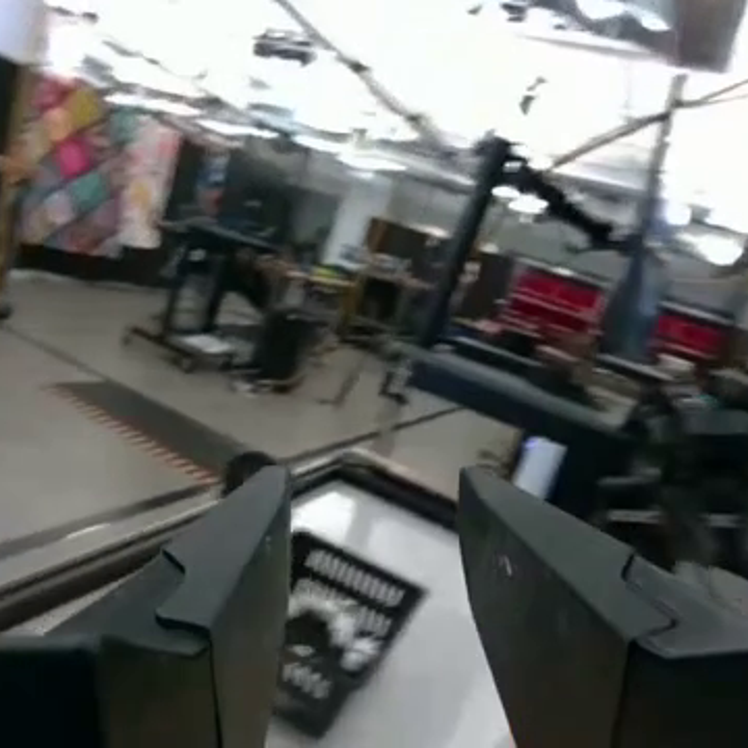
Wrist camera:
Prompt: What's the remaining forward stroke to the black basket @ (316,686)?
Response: Approx. 8.2in.

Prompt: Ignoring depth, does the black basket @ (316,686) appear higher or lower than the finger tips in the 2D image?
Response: In the 2D image, the black basket @ (316,686) appears lower than the finger tips.

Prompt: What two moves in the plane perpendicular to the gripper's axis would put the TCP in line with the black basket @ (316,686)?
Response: You'd move 0.4in left and 9.6in down.

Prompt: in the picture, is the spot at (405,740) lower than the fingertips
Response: Yes.

